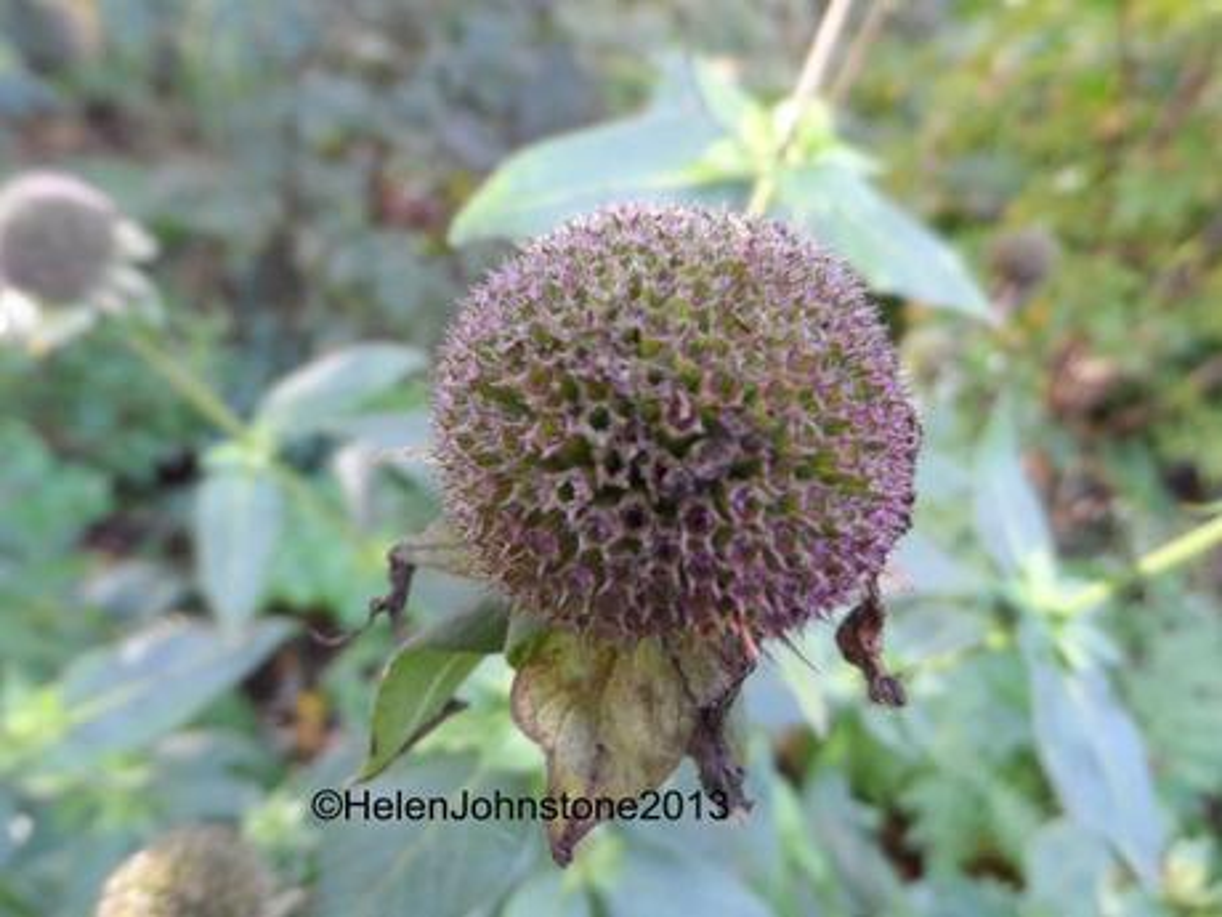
[INFO] depth of the textured seed pod located at (676, 429): 11 cm
[INFO] additional distance pixel (545, 200) beyond pixel (660, 277): 3 cm
[INFO] camera depth of pixel (561, 341): 11 cm
[INFO] viewer distance to pixel (819, 285): 11 cm
[INFO] pixel (660, 277) / the textured seed pod located at (676, 429) distance: 1 cm
